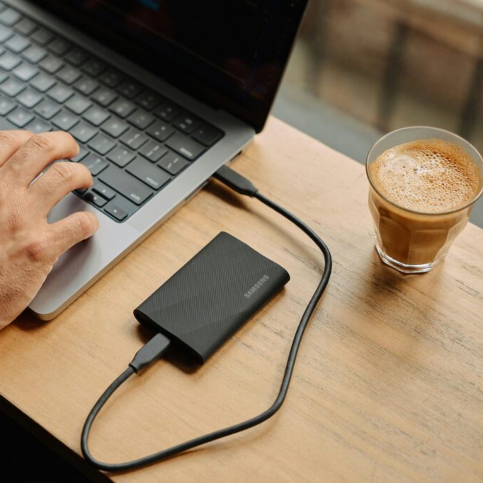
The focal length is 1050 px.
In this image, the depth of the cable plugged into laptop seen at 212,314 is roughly 27.2 in.
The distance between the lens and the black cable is 26.8 in.
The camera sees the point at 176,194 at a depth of 29.7 in.
